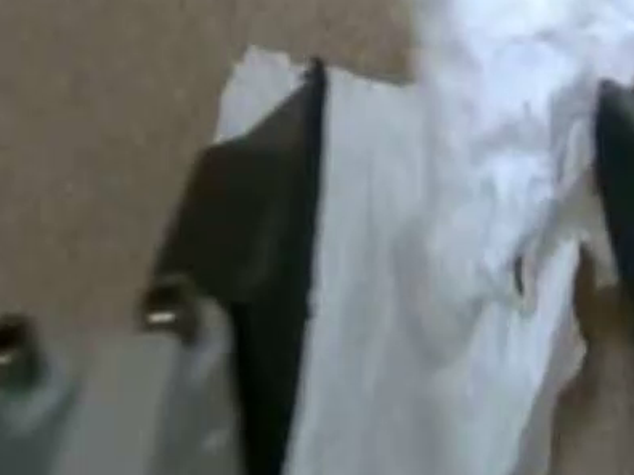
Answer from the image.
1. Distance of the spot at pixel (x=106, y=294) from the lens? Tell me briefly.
The spot at pixel (x=106, y=294) sits 20.2 cm from the camera.
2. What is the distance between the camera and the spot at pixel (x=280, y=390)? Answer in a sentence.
In this image, the depth of the spot at pixel (x=280, y=390) is roughly 9.8 cm.
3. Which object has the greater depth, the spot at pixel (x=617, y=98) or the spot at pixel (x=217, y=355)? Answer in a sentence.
Seen from the camera, of the spot at pixel (x=617, y=98) and the spot at pixel (x=217, y=355) the further one is the spot at pixel (x=617, y=98).
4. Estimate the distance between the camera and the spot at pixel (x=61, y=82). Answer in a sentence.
The photo places the spot at pixel (x=61, y=82) at a depth of 22.2 cm.
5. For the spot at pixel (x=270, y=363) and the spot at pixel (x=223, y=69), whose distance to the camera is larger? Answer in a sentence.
From the camera's viewpoint, the farther of the spot at pixel (x=270, y=363) and the spot at pixel (x=223, y=69) is the spot at pixel (x=223, y=69).
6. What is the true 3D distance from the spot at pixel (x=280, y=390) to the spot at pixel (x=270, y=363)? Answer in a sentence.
The distance from the spot at pixel (x=280, y=390) to the spot at pixel (x=270, y=363) is 0.3 cm.
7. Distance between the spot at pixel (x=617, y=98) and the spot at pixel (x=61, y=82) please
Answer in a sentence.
The actual distance between the spot at pixel (x=617, y=98) and the spot at pixel (x=61, y=82) is close to 15.5 cm.
